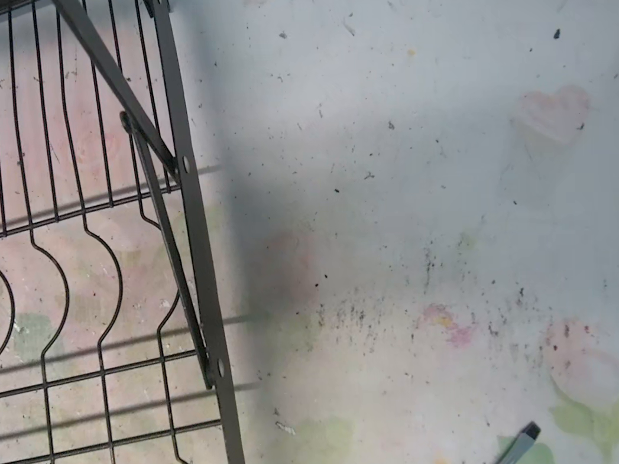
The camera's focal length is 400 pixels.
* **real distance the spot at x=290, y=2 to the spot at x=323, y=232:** 14.9 centimeters
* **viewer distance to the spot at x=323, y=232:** 24.8 centimeters
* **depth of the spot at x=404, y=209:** 25.4 centimeters
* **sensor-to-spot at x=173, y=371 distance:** 22.1 centimeters
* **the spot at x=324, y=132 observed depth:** 26.5 centimeters
